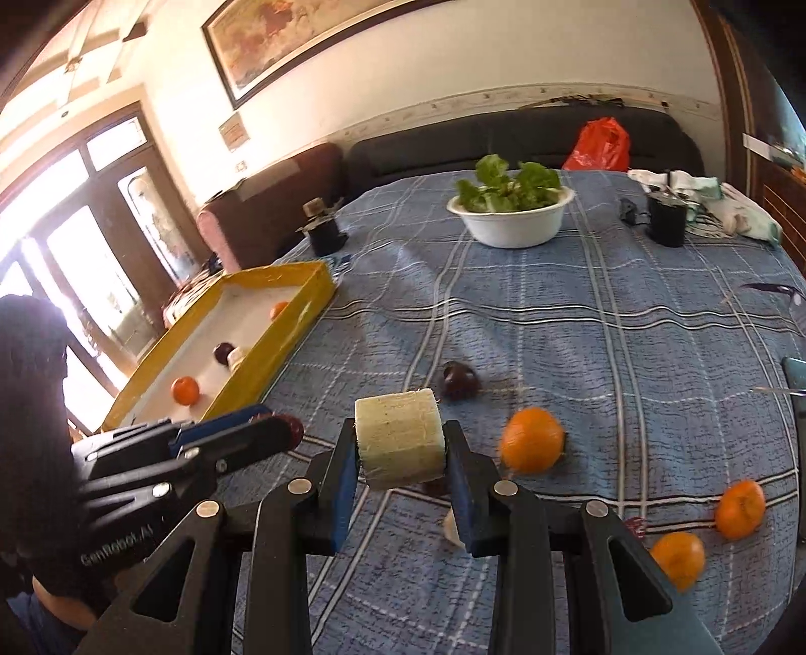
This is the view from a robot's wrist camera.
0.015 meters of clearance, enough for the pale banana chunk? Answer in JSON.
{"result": false}
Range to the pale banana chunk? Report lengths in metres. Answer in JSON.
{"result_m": 0.104}
